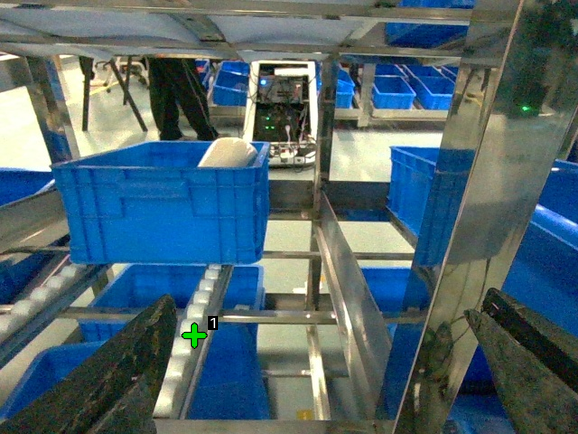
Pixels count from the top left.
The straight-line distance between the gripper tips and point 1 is 39.3 cm.
